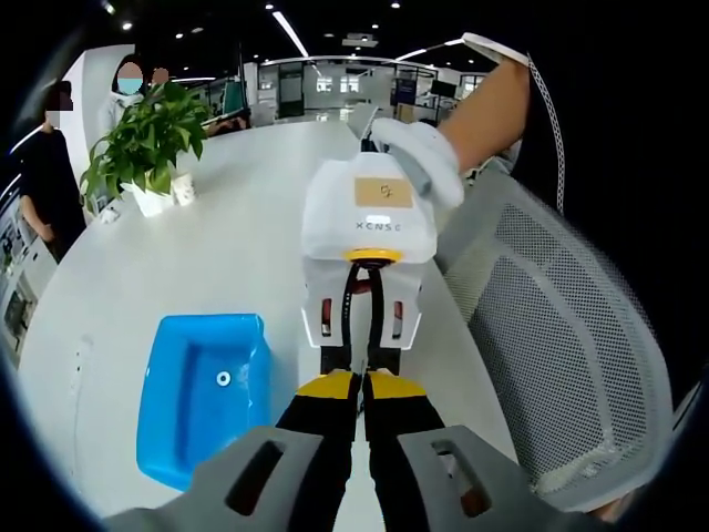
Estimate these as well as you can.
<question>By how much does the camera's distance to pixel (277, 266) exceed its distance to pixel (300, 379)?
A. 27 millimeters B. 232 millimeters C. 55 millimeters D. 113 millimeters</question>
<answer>D</answer>
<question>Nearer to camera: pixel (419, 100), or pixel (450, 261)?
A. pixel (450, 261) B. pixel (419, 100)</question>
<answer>A</answer>
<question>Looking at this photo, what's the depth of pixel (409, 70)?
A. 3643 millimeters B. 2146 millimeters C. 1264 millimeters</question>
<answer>A</answer>
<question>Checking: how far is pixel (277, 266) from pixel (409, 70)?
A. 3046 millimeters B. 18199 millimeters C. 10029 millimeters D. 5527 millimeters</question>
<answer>D</answer>
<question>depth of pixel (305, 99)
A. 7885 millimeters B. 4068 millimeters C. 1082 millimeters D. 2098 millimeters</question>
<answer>B</answer>
